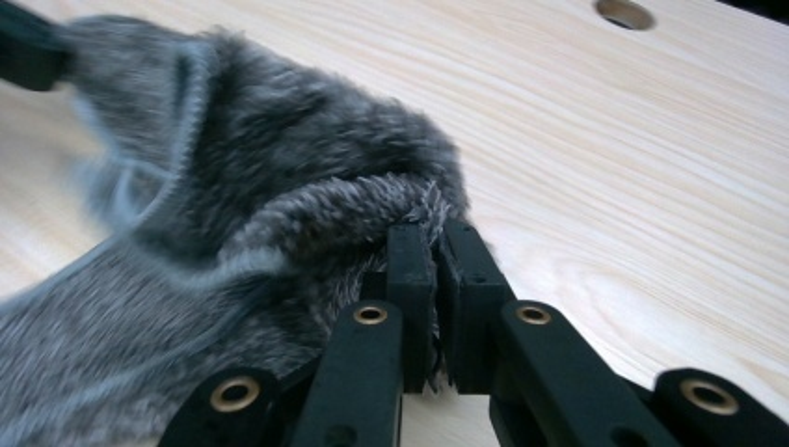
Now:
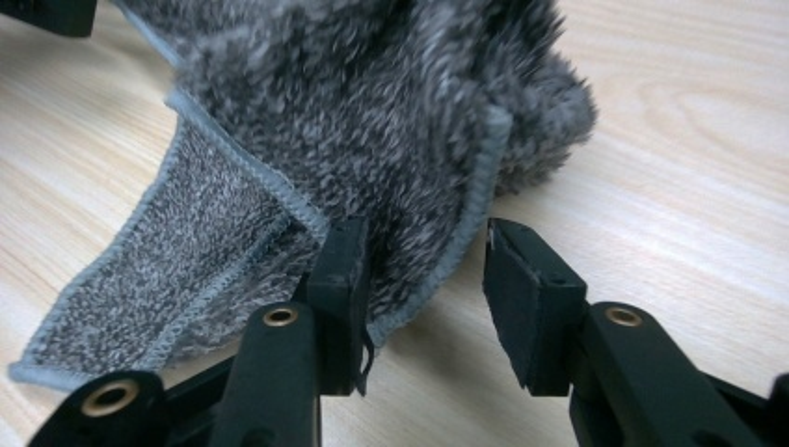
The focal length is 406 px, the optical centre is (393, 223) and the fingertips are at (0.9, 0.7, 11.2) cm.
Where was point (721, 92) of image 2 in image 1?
[617, 275]
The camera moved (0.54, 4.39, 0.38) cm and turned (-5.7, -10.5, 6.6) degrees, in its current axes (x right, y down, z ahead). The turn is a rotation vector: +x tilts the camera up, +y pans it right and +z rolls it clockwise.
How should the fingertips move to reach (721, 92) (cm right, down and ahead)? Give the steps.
Match in image 1: (617, 275)
Lens distortion: small
With the camera's turn undone = (617, 275) rotated by (5.7, 10.5, -6.6) degrees = (728, 204)
Disparity in y = 204 - 92 = 112 px
Pixels from centre = 204 - 223 = -19 px
Depth = (focal length * move down - pixels from centre * move ahead) / disparity = (406 * 4.39 - (-19) * 0.38) / 112 = (1782.34 - (-7.22)) / 112 = 1789.56 / 112 = 16.0 cm
Right of the camera = (x - centre x) * depth / focal length = (721 - 393) * 16.0 / 406 = 12.9 cm
Down from the camera = (y - centre y) * depth / focal length = (92 - 223) * 16.0 / 406 = -5.2 cm
From the fingertips = (right, down, depth) - fingertips = (12.9, -5.2, 16.0) - (0.9, 0.7, 11.2) = (12.0, -5.9, 4.8) cm
Between the fingers? no
